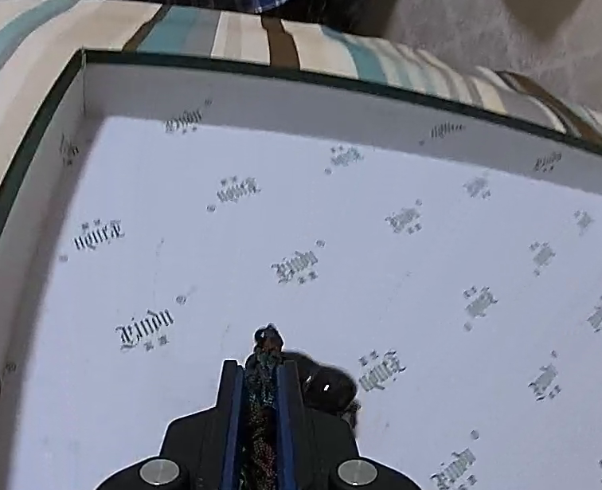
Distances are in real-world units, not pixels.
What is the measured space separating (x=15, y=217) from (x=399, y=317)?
0.135 m

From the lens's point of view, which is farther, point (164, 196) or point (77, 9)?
point (77, 9)

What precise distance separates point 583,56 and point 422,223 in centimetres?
74.3

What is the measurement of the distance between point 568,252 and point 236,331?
18.0 centimetres

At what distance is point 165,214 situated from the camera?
0.180 meters

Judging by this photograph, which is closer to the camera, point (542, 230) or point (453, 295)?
point (453, 295)

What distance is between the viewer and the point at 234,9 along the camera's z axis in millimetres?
679

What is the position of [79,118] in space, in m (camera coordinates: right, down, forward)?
(-0.096, -0.056, 0.195)

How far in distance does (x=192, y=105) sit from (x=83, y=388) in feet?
0.441

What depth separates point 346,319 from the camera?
0.169 metres

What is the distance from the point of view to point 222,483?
71mm

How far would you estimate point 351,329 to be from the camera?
0.548 ft

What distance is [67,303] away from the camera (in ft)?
0.476

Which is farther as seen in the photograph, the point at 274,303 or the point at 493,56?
the point at 493,56

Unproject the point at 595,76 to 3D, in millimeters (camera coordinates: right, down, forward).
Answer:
(521, -295, 716)

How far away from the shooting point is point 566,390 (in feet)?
0.565

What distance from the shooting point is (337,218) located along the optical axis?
0.201m
